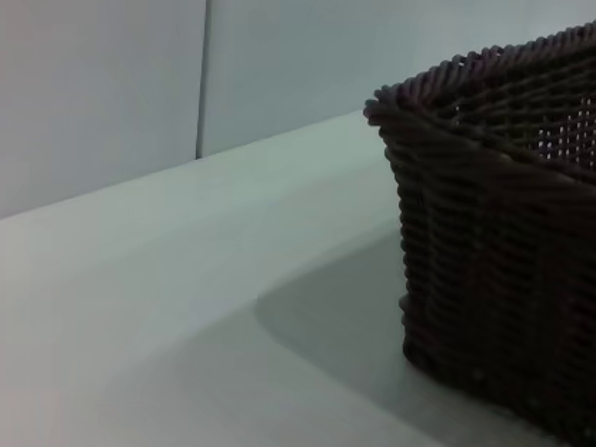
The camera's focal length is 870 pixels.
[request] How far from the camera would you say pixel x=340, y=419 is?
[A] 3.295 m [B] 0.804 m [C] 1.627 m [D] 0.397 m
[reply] D
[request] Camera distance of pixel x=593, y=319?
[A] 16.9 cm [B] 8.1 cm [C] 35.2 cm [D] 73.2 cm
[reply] C
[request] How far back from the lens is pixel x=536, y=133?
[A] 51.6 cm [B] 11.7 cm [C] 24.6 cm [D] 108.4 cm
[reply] A
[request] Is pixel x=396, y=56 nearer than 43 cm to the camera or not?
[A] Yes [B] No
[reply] B
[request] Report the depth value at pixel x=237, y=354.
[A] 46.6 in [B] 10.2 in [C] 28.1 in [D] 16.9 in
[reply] D
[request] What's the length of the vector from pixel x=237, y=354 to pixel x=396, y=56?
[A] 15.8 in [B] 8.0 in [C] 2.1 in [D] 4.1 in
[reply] A
